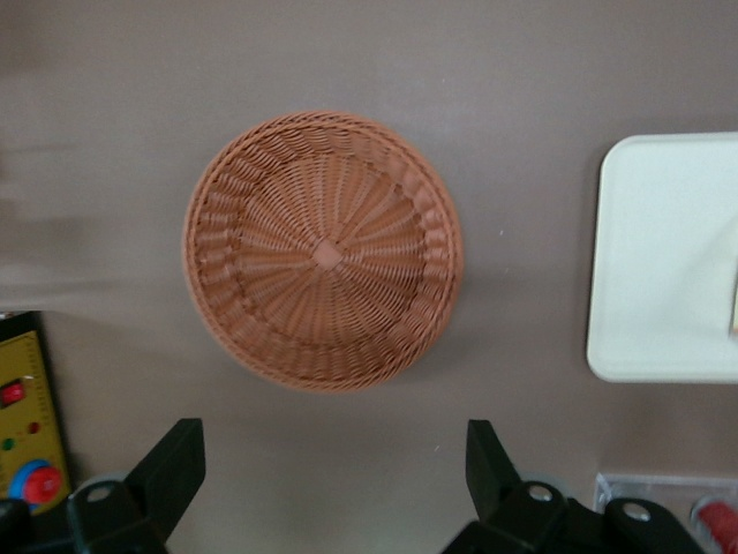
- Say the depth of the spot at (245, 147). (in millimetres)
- 450 millimeters
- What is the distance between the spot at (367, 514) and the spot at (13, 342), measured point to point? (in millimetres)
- 483 millimeters
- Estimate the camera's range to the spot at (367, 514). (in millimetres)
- 583 millimeters
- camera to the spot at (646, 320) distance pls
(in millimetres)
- 496 millimeters
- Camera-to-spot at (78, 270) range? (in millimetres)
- 550 millimeters
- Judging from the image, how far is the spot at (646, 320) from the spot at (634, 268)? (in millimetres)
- 62 millimeters
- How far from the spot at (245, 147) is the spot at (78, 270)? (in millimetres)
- 283 millimeters
